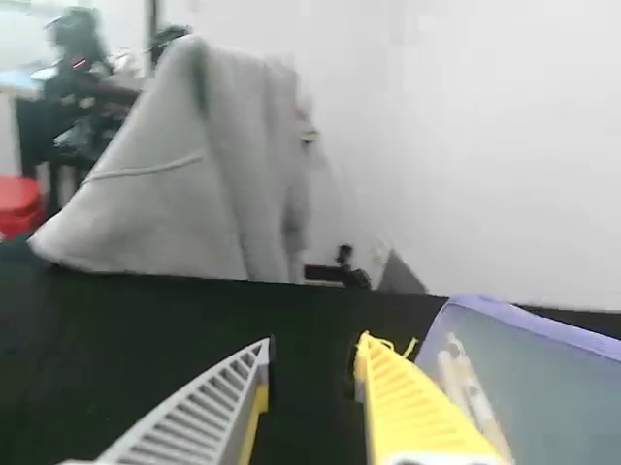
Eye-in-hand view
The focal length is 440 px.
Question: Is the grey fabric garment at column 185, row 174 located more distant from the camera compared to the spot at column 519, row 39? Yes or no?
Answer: No.

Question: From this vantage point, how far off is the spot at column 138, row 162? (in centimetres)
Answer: 47.5 cm.

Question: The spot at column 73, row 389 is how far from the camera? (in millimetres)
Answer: 343 mm.

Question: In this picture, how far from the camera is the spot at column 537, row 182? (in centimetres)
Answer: 94.7 cm.

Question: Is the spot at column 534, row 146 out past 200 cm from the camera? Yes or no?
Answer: No.

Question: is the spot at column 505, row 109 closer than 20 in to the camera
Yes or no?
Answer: No.

